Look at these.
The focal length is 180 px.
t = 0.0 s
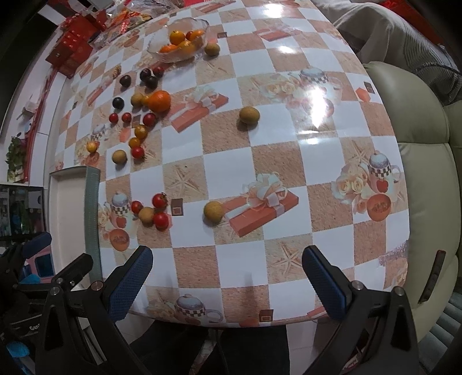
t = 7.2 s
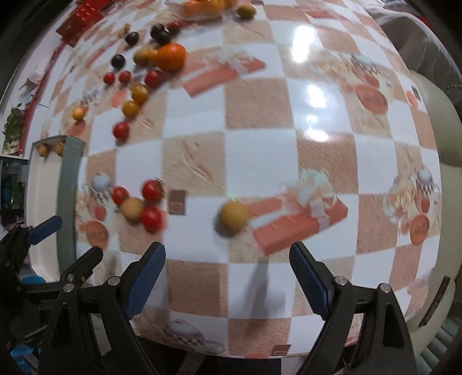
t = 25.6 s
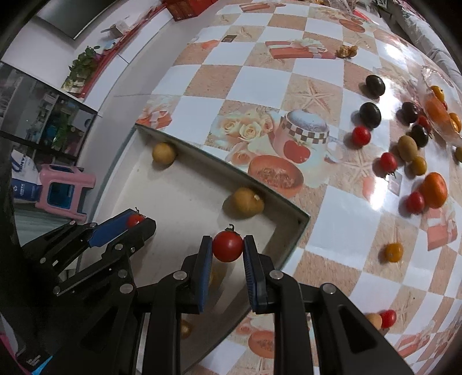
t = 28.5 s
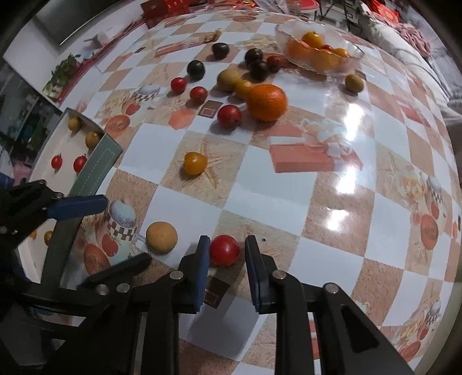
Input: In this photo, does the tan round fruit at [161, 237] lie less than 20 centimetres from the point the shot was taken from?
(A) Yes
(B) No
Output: A
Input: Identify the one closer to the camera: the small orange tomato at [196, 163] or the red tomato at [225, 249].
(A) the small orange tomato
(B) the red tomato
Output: B
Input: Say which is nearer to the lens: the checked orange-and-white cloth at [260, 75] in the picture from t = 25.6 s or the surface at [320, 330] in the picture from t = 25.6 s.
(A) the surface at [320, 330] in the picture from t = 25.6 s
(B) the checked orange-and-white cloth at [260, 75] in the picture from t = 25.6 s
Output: A
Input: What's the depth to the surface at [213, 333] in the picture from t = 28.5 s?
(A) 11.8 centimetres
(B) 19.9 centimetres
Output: A
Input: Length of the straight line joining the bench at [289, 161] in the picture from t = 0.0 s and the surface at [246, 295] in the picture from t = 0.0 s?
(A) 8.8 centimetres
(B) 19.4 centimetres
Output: B
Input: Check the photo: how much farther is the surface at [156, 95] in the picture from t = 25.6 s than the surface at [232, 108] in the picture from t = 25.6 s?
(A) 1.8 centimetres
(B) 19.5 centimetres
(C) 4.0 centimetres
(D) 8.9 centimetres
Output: C
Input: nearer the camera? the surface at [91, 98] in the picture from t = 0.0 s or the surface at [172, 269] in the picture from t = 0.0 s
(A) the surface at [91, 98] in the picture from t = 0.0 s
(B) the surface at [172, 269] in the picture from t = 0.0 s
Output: B
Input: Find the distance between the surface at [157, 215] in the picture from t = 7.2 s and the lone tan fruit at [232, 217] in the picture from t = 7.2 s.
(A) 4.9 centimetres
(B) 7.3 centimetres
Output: B
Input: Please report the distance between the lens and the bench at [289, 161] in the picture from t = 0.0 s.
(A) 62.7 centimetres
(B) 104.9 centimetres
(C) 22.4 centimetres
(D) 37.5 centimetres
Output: C
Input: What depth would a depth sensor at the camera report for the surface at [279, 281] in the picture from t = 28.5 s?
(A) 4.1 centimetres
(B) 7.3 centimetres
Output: B
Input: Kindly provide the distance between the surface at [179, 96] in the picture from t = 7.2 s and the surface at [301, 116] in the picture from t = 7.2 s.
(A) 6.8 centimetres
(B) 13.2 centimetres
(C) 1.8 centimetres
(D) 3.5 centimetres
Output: B
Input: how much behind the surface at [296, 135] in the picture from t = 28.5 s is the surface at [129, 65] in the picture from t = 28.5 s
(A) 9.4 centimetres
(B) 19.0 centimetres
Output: A
